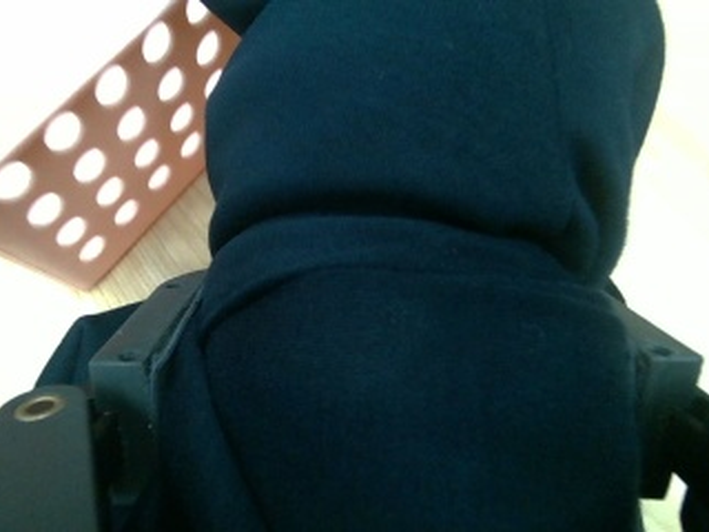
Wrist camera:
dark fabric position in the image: <433, 275>
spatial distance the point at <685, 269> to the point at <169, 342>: 7.7 in
